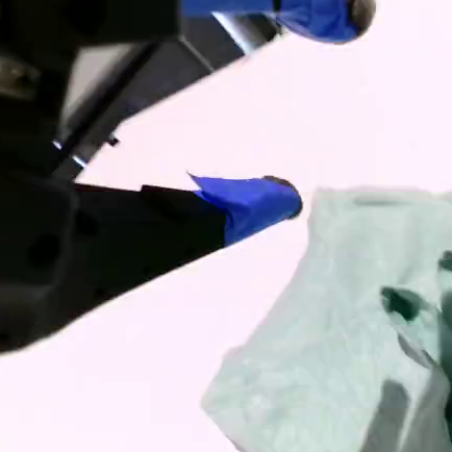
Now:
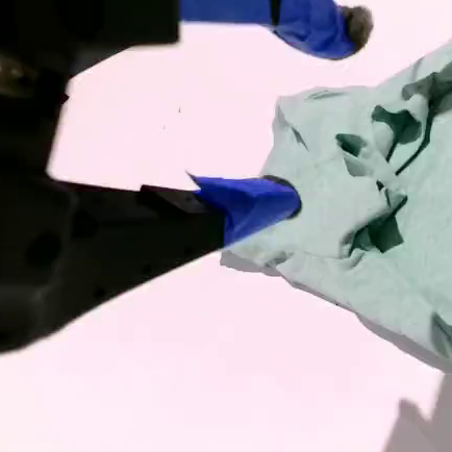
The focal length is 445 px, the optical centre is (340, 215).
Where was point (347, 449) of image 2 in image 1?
out of view
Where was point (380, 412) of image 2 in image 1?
out of view
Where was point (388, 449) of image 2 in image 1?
out of view
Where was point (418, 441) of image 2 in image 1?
out of view
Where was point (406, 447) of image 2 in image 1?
out of view
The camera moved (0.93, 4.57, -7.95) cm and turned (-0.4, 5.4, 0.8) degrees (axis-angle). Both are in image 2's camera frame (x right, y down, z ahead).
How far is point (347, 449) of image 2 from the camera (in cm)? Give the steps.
In image 1: out of view, so can't triangulate
Depth by eye: about 17.6 cm
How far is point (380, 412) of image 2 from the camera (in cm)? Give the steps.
In image 1: out of view, so can't triangulate
Depth by eye: about 17.4 cm
